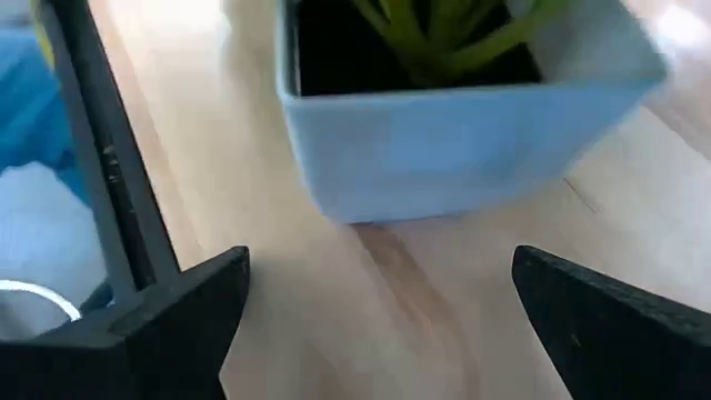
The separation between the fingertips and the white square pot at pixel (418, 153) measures 38 millimeters.
